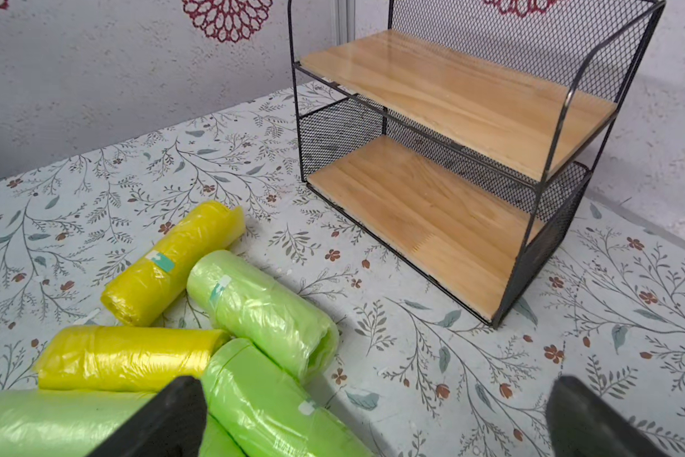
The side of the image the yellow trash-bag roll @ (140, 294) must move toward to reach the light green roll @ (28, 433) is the left.
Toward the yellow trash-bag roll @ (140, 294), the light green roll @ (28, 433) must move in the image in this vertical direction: up.
